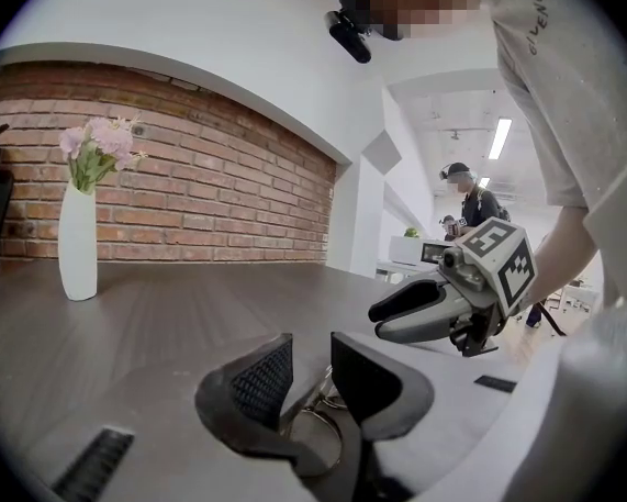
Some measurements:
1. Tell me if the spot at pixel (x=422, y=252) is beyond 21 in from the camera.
yes
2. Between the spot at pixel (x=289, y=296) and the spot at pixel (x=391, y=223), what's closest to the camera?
spot at pixel (x=289, y=296)
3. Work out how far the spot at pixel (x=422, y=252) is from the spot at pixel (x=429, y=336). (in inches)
58.6
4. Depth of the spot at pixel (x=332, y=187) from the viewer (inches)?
44.0
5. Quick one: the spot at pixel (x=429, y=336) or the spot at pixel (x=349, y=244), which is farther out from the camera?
spot at pixel (x=349, y=244)
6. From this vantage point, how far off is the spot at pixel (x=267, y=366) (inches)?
3.0
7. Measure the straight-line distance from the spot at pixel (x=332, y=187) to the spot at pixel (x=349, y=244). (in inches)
16.8
